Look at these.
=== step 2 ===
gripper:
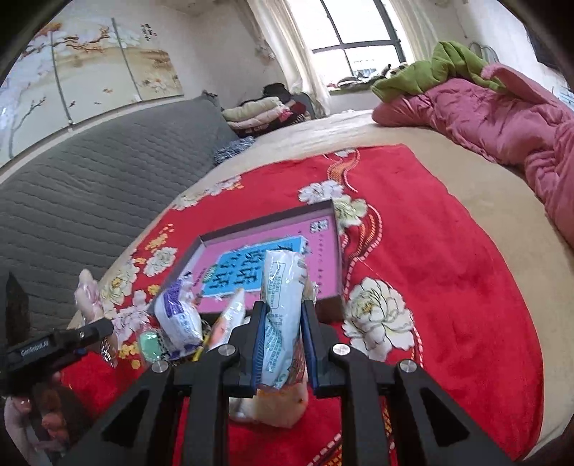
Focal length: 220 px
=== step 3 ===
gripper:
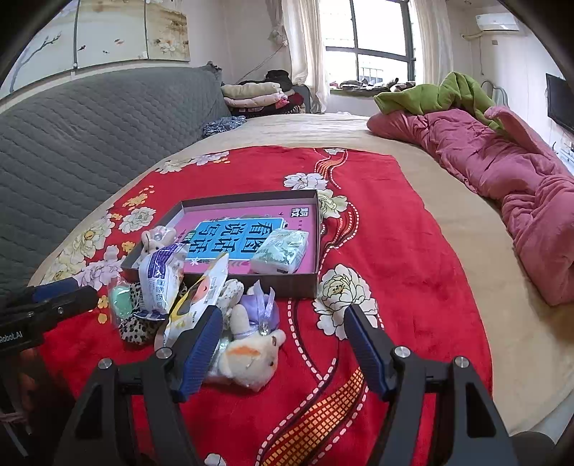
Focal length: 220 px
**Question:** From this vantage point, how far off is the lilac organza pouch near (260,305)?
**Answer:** 206 millimeters

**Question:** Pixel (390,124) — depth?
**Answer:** 808 millimeters

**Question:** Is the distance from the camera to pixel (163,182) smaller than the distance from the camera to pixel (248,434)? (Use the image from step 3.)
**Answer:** no

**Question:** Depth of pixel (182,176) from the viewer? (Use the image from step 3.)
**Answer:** 611 millimeters

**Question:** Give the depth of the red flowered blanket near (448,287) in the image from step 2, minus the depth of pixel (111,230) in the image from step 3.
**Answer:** -211 millimeters

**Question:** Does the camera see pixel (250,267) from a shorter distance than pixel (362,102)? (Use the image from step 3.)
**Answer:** yes

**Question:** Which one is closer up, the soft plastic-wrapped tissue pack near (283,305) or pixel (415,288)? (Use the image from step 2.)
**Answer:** the soft plastic-wrapped tissue pack near (283,305)

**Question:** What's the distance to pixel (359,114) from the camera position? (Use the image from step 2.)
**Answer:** 1230 millimeters

